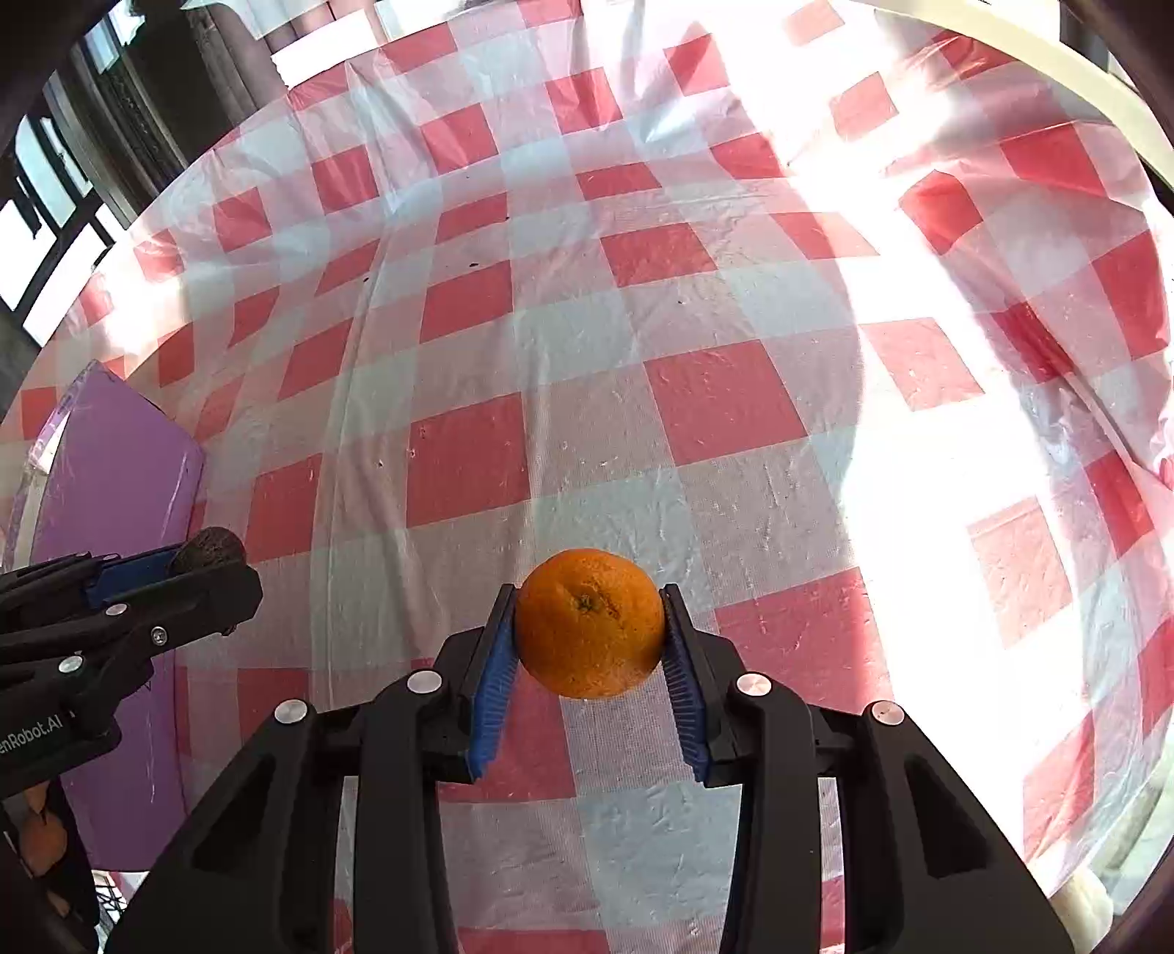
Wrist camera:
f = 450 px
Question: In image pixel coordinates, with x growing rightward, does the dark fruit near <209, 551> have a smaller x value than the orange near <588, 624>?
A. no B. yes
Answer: B

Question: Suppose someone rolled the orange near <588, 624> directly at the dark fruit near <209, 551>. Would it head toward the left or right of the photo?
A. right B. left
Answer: B

